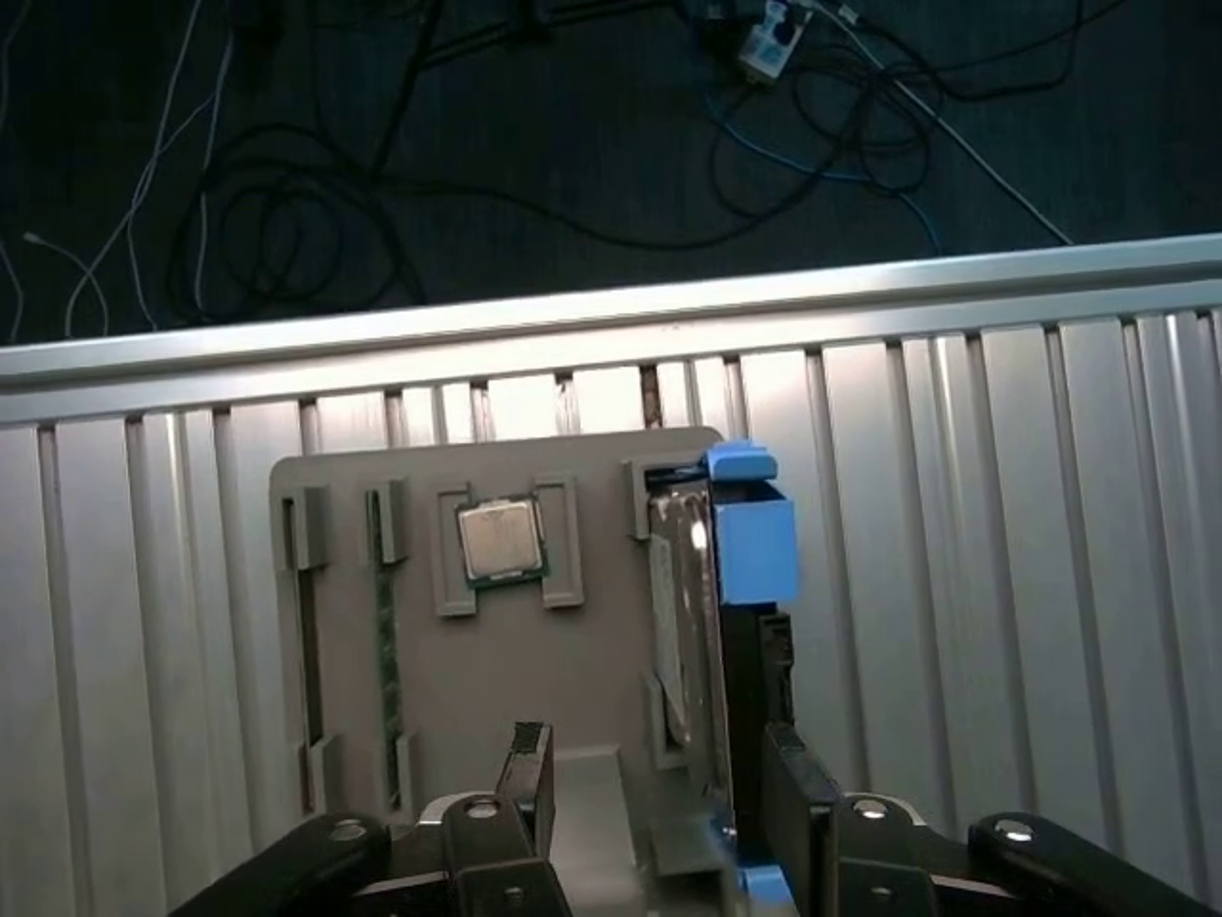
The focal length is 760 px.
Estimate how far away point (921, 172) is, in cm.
124.9
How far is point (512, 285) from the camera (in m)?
1.211
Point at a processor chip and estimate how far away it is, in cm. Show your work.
Pixel: (499, 530)
Edge pixels: (495, 499), (508, 582)
Size in the image = sqrt((508 - 495)**2 + (582 - 499)**2) = 84 px
Physical size ~ 3.7 cm
Depth = focal length * physical size / size in the image = 760 * 3.7 / 84 = 33.5 cm
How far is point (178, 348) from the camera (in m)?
0.347
